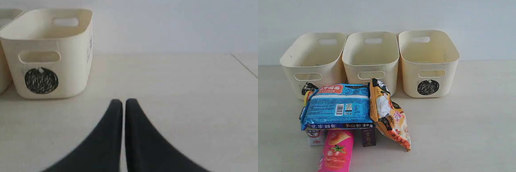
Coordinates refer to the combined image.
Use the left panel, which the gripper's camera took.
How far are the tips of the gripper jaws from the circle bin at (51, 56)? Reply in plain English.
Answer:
From the fingertips, the distance to the circle bin at (51, 56) comes to 38.2 cm.
